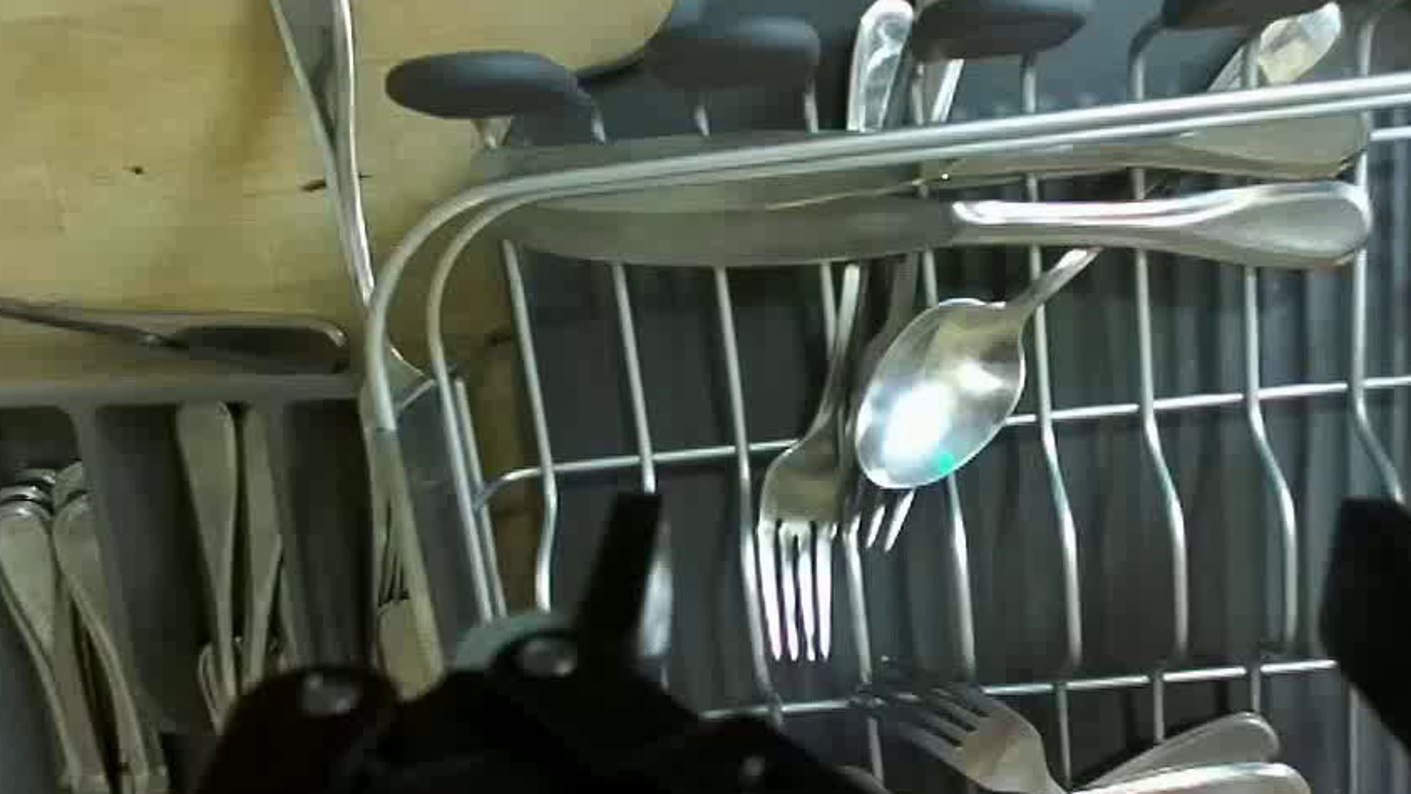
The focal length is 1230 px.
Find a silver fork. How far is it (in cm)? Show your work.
Position in the image: (948, 716)
Opposite edges: (881, 674), (1067, 792)
Size in pixels = √((1067 - 881)² + (792 - 674)²) = 220 px
Physical size ≈ 7.0 cm
Depth = focal length · physical size / size in pixels = 1230 · 7.0 / 220 = 39.1 cm
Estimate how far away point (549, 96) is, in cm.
28.4
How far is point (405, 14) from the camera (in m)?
0.40
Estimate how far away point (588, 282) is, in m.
0.39
